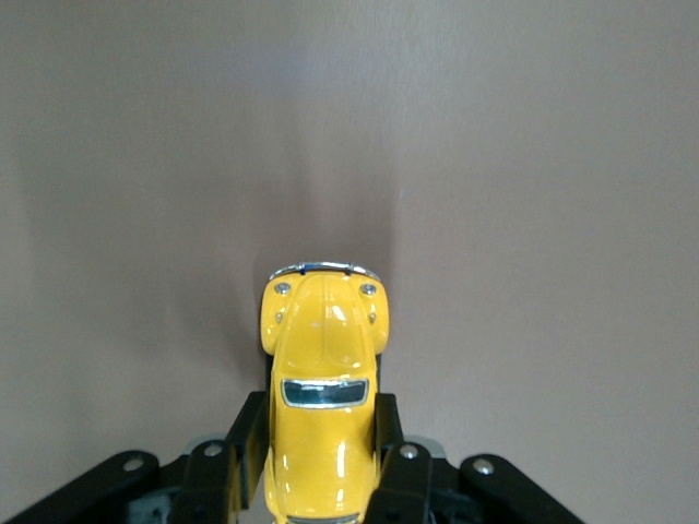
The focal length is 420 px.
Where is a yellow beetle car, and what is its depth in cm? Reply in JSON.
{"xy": [323, 316], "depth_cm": 14.4}
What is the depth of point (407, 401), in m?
0.180
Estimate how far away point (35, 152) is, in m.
0.153
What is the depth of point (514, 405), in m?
0.185
